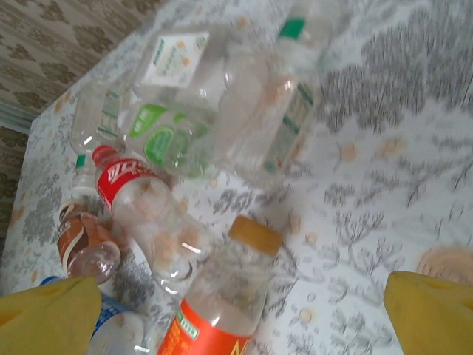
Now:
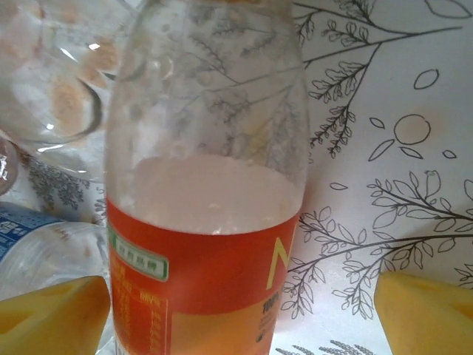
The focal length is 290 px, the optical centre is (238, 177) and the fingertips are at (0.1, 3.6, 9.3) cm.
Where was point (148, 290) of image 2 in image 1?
[186, 342]
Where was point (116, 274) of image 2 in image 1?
[174, 333]
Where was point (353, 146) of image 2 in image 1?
[284, 316]
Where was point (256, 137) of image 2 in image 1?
[245, 299]
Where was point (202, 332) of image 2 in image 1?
out of view
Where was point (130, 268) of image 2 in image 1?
[183, 331]
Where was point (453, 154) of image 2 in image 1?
[318, 329]
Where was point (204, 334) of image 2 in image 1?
out of view
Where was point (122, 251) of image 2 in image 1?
[183, 324]
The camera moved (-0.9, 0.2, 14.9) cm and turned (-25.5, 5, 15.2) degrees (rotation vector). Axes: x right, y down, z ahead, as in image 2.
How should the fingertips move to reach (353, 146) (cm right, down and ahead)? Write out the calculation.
Same point in image 1: (284, 316)
Lens distortion: small
Corrected for the turn = (284, 316) rotated by (25.5, -5, -15.2) degrees = (270, 166)
Disparity in x = 270 - 353 = -83 px
Pixels from centre = 270 - 238 = 32 px
Depth = (focal length * move right - pixels from centre * move ahead) / disparity = (290 * (-0.9) - 32 * 14.9) / (-83) = (-261 - 476.8) / (-83) = -737.8 / (-83) = 8.9 cm
Right of the camera = (x - centre x) * depth / focal length = (353 - 238) * 8.9 / 290 = 3.5 cm
Down from the camera = (y - centre y) * depth / focal length = (146 - 177) * 8.9 / 290 = -1.0 cm
From the fingertips = (right, down, depth) - fingertips = (3.5, -1.0, 8.9) - (0.1, 3.6, 9.3) = (3.4, -4.6, -0.4) cm
Between the fingers? no
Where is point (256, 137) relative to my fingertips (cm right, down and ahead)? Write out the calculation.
Same point in image 1: (245, 299)
Lens distortion: small
Corrected for the turn = (245, 299) rotated by (25.5, -5, -15.2) degrees = (233, 162)
Disparity in y = 162 - 137 = 25 px
Pixels from centre = 162 - 177 = -15 px
Depth = (focal length * move down - pixels from centre * move ahead) / disparity = (290 * 0.2 - (-15) * 14.9) / 25 = (58 - (-223.5)) / 25 = 281.5 / 25 = 11.3 cm
Right of the camera = (x - centre x) * depth / focal length = (256 - 238) * 11.3 / 290 = 0.7 cm
Down from the camera = (y - centre y) * depth / focal length = (137 - 177) * 11.3 / 290 = -1.6 cm
From the fingertips = (right, down, depth) - fingertips = (0.7, -1.6, 11.3) - (0.1, 3.6, 9.3) = (0.6, -5.2, 2.0) cm
Between the fingers? no
